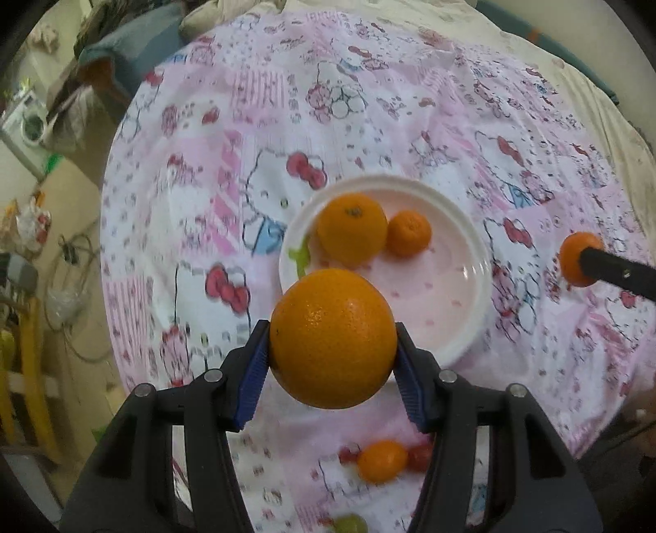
Query: distance camera the white plate @ column 472, row 254
In inches, please. Return JSON.
Result: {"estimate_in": 8.9}
Query: Estimate the camera's range to the small orange fruit @ column 381, row 461. In inches, please. Return JSON.
Result: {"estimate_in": 5.7}
Query: How far is the point at column 415, row 186 to the point at column 359, row 460? In inches, please. Return JSON.
Result: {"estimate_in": 10.4}
